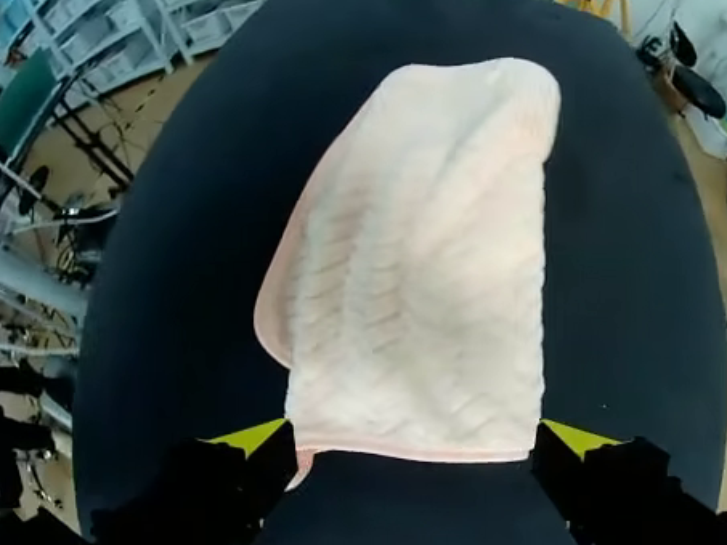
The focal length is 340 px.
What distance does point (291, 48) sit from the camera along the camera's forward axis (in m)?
0.40

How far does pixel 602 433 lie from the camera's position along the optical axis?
0.18 metres

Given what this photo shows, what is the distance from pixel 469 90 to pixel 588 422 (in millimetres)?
279

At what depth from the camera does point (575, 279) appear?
229 millimetres

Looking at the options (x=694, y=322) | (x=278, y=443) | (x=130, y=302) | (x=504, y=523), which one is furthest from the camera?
(x=130, y=302)

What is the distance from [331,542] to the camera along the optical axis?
0.612 feet

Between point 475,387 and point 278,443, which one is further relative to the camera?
point 475,387

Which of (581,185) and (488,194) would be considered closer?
(488,194)

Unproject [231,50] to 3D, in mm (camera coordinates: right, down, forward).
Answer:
(-230, -367, 439)

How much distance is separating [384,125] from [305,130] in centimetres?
10.5

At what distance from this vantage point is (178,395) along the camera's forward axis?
0.25m

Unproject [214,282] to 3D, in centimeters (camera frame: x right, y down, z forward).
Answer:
(-13.1, 0.6, 27.6)

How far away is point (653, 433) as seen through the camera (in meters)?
0.17

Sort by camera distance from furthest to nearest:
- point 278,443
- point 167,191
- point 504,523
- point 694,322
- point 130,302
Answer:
1. point 167,191
2. point 130,302
3. point 694,322
4. point 504,523
5. point 278,443

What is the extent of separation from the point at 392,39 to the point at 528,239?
34.6 cm

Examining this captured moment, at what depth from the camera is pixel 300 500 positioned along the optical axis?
0.20m

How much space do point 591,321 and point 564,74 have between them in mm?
322

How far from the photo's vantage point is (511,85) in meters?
0.22

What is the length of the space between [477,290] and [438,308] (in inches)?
1.09

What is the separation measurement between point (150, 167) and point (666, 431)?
0.62 metres

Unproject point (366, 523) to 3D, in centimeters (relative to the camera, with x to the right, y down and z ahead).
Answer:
(-0.5, 17.4, 18.9)

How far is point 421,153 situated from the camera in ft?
0.75
